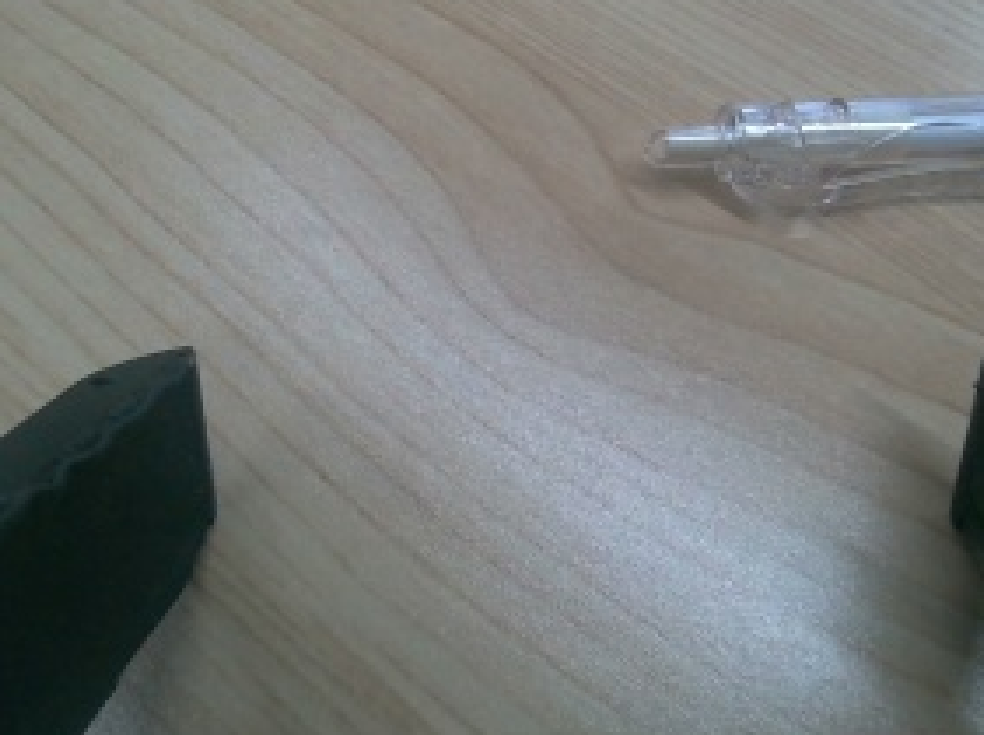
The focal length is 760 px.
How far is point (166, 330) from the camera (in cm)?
10.7
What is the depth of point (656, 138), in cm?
11.6
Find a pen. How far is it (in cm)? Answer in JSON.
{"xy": [817, 152], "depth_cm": 11.2}
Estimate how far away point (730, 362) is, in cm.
10.5
